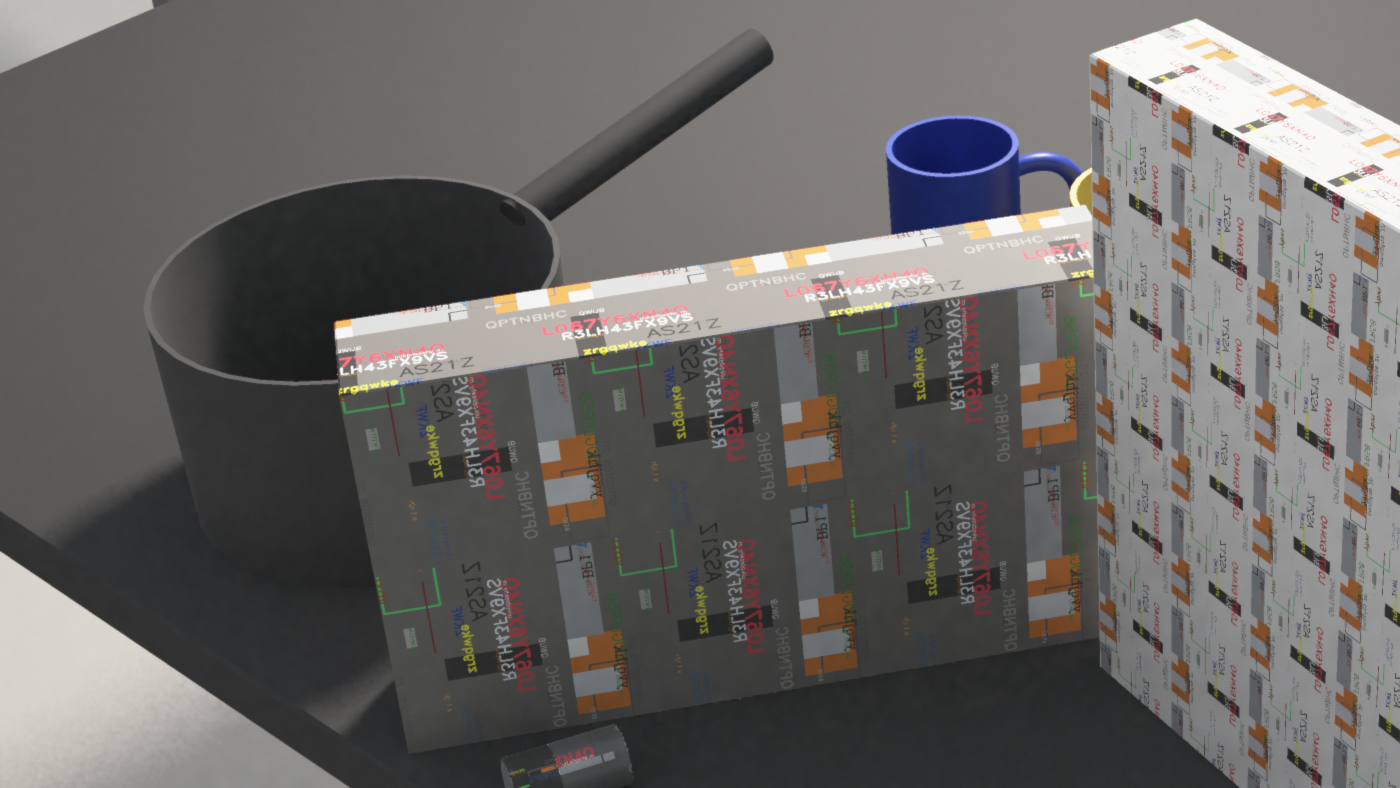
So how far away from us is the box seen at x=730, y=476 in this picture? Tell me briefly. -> It's 1103 millimetres away.
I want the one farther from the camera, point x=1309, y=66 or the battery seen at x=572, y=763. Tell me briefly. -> I'd go with point x=1309, y=66.
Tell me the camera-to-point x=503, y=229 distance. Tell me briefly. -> Roughly 1349 millimetres from the viewpoint.
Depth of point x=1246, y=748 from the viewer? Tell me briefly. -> Around 1070 millimetres.
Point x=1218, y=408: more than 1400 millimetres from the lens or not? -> no
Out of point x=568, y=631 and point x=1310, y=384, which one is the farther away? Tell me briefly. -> Farther: point x=568, y=631
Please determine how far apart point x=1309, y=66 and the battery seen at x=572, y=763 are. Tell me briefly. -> ~763 millimetres
